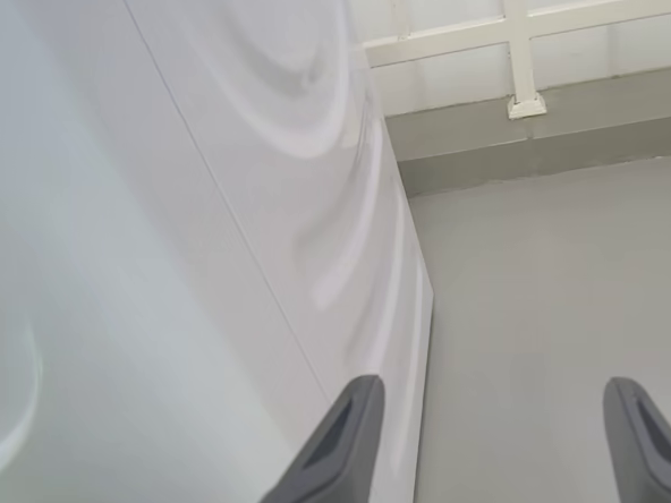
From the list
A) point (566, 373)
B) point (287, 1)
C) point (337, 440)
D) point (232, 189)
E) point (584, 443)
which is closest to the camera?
point (337, 440)

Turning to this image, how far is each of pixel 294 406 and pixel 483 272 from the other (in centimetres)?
57.2

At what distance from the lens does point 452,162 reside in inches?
42.43

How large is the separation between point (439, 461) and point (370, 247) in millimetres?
239

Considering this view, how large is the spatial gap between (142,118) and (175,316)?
0.284 ft

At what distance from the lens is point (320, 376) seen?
1.217 ft

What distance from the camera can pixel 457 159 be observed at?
1.074 m

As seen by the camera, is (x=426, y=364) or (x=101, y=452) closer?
(x=101, y=452)

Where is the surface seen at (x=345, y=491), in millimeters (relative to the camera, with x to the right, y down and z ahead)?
(1, 36, 81)

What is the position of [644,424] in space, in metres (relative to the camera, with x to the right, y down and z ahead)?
(0.051, 0.028, 0.082)

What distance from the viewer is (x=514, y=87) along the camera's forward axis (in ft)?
3.877

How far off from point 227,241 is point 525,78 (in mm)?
971

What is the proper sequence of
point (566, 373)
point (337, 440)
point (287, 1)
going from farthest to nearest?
1. point (566, 373)
2. point (287, 1)
3. point (337, 440)

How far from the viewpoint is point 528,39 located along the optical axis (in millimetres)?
1080

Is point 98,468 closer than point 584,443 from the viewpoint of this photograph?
Yes

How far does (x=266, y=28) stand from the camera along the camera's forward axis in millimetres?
399

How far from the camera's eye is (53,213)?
263 millimetres

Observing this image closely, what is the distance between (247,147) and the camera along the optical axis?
34.0cm

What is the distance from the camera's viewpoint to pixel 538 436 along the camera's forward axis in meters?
0.541

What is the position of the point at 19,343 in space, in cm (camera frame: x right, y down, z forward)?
(-16.1, 5.0, 32.6)

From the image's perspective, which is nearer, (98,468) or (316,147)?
(98,468)

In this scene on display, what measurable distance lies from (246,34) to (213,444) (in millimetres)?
239

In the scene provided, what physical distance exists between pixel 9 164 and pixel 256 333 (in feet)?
0.403
